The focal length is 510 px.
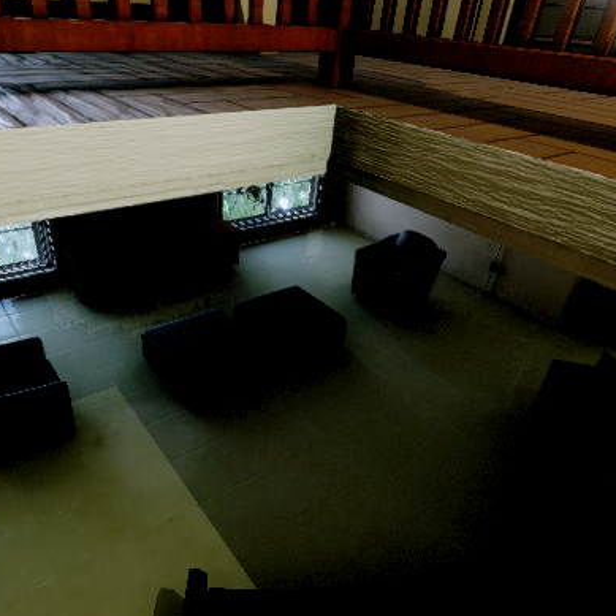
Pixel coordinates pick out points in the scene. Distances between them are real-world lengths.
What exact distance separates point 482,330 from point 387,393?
193 cm

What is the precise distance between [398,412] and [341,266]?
315cm

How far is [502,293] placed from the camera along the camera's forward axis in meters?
7.04

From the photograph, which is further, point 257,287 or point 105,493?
point 257,287

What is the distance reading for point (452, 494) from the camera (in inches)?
163

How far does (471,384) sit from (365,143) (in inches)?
175

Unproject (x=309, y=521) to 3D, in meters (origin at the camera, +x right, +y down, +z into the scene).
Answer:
(0.00, 1.61, 3.74)

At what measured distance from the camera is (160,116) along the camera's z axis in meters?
1.21

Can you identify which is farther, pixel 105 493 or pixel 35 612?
pixel 105 493

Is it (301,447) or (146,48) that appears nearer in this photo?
(146,48)

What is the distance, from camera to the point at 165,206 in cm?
629

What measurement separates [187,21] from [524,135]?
948mm

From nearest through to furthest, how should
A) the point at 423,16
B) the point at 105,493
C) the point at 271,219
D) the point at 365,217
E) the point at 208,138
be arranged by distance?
the point at 208,138, the point at 105,493, the point at 423,16, the point at 271,219, the point at 365,217

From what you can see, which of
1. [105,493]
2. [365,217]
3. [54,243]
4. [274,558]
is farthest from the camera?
[365,217]

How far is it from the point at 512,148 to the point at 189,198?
572cm

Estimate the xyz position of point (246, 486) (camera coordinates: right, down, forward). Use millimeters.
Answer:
(-503, 1434, 3937)

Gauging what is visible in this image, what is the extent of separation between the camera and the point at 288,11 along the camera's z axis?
5.26 feet

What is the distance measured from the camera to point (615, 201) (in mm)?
1038

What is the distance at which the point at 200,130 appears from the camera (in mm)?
1278

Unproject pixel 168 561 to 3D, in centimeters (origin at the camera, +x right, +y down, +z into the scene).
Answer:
(-96, 174, 331)

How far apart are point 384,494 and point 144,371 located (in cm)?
262

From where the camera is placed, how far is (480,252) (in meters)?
7.14

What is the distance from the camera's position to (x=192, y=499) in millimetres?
3768
